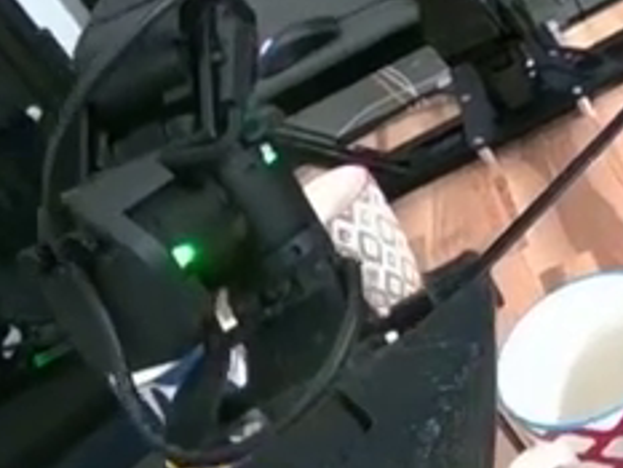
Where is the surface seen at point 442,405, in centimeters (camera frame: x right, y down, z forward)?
(1.1, 1.4, 7.2)

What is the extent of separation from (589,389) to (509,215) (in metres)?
0.393

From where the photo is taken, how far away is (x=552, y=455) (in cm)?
32.9

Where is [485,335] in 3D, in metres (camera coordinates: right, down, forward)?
(0.018, 0.011, 0.088)

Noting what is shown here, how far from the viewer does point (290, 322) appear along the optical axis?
420 mm

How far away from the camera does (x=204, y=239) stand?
0.387 m

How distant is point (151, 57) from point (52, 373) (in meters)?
0.624

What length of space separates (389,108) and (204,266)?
657 millimetres

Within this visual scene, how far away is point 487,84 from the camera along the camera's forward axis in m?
0.825

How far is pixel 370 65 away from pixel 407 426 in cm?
104.3

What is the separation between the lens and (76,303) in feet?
1.233

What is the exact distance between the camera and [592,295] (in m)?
0.375

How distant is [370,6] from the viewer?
112.6cm

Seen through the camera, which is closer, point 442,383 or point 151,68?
point 442,383

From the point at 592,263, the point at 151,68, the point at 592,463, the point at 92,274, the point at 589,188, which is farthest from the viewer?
the point at 589,188

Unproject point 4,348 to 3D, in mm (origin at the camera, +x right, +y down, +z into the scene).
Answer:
(-297, 112, 973)

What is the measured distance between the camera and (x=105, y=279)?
0.368 metres

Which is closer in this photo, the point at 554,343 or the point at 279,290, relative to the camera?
the point at 554,343

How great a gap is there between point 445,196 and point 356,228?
0.172 meters

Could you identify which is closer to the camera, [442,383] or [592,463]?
[442,383]

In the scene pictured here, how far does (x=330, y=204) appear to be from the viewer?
2.221 ft

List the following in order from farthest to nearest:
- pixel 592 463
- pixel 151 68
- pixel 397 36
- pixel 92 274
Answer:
pixel 397 36
pixel 151 68
pixel 92 274
pixel 592 463

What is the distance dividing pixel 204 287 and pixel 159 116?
8.6 centimetres
